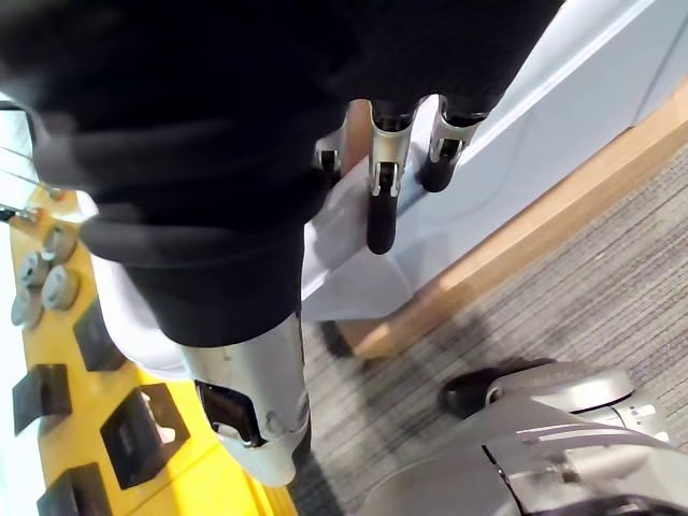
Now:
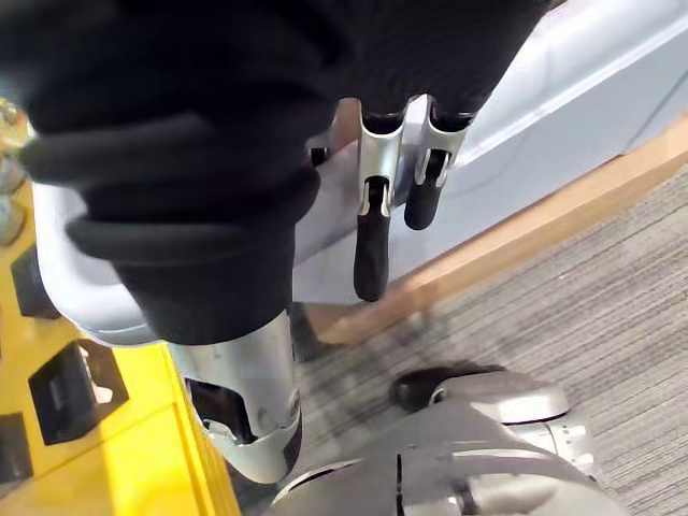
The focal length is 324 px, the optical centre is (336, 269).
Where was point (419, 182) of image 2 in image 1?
moved
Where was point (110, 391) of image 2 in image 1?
[172, 431]
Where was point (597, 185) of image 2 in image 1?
[612, 161]
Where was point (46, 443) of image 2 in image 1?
[122, 487]
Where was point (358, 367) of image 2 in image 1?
[402, 378]
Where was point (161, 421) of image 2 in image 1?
[222, 454]
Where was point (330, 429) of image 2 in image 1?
[384, 445]
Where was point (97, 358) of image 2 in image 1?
[158, 401]
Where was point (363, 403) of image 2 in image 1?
[413, 415]
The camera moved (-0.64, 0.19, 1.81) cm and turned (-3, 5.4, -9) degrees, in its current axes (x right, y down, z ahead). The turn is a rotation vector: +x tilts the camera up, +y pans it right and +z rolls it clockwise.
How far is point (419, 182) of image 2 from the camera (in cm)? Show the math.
In image 1: it moved, so can't triangulate
Depth ≈ 12.5 cm
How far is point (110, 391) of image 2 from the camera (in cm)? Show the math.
In image 1: (172, 431)
Lens distortion: small
With the camera's turn undone = (172, 431) rotated by (3, -5.4, 9) degrees = (113, 388)
Disparity in x = 113 - 110 = 3 px, too small to triangulate
Depth ≈ 47.9 cm
